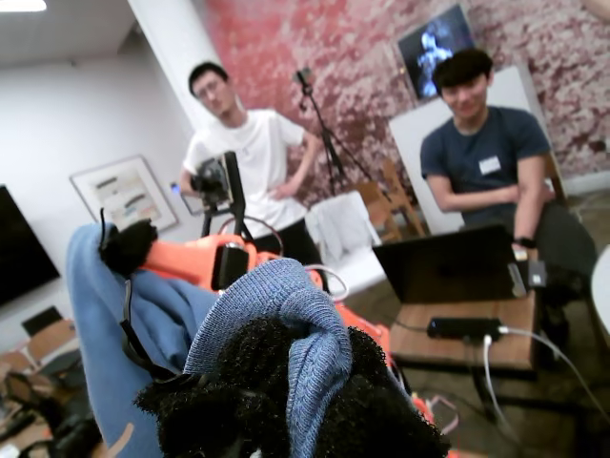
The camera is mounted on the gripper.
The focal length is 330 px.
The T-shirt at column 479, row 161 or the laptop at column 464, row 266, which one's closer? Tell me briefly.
I'd say the laptop.

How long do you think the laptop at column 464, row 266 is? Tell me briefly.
That's around 29.7 cm.

